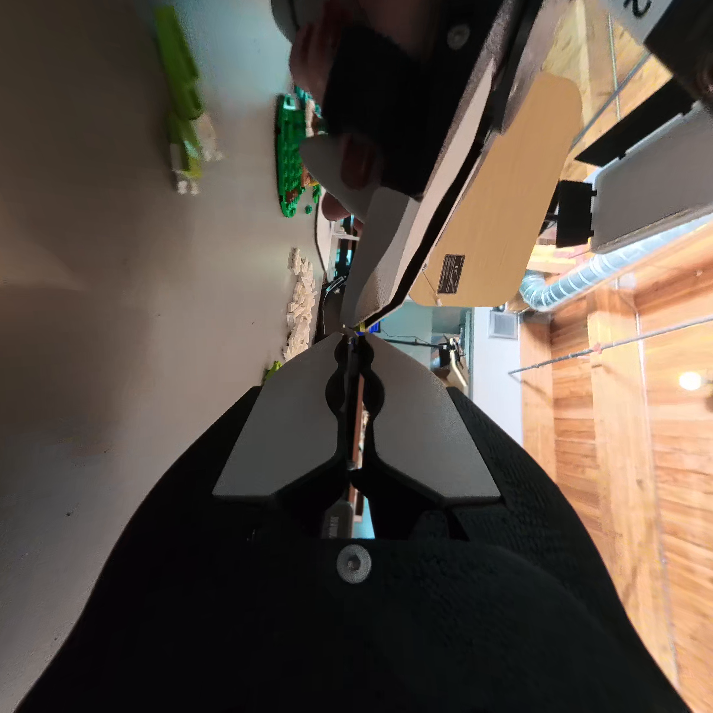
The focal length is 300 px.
**distance from the spot at column 117, row 439 to the spot at column 294, row 297 (centimeters)? Digits only.**
23.1

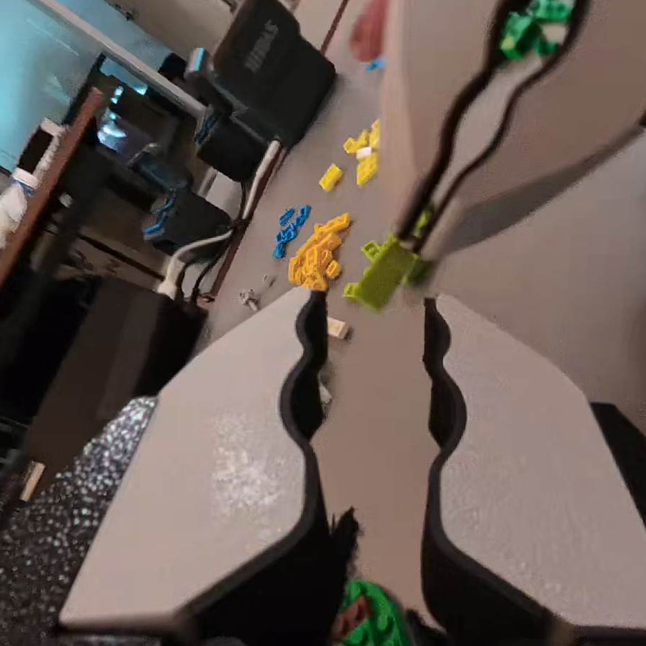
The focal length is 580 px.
**distance from the spot at column 564, row 439 to the spot at column 53, row 42 (centimeters)? Digits only.**
445.1

